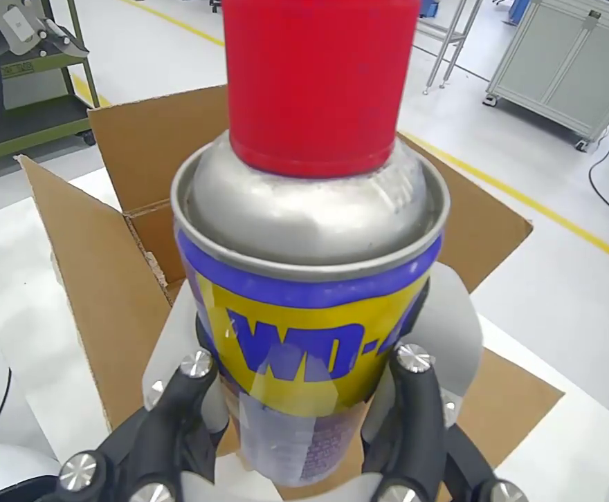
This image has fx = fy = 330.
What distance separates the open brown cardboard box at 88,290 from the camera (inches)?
The depth is 8.6 inches.
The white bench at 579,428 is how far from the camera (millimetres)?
It's 448 millimetres away.
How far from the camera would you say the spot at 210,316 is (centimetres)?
That's 7.9 centimetres.
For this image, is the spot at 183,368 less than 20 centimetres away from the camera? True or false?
true
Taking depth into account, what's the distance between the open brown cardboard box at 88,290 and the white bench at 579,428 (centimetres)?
Close to 63.9 centimetres.
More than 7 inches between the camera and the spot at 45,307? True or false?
true
